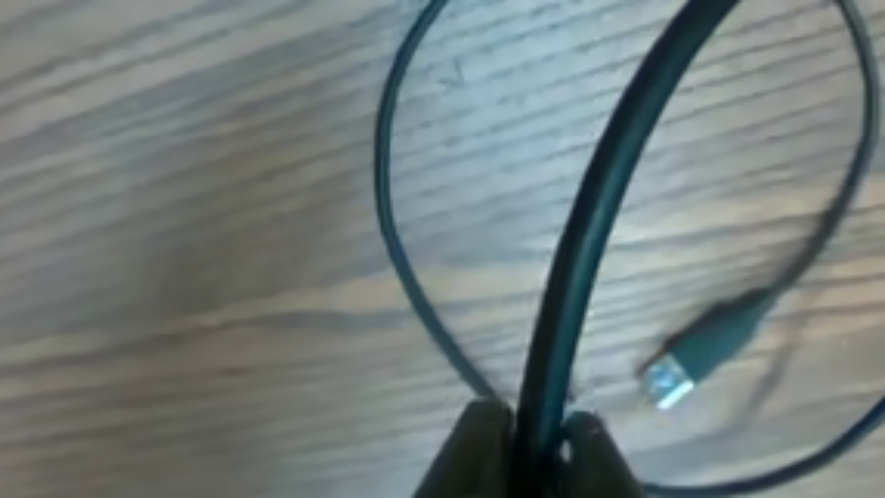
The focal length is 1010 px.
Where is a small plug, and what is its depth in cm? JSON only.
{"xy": [707, 344], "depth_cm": 31.6}
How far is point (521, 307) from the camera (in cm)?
31.2
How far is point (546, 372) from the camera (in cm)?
9.1
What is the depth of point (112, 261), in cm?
29.2
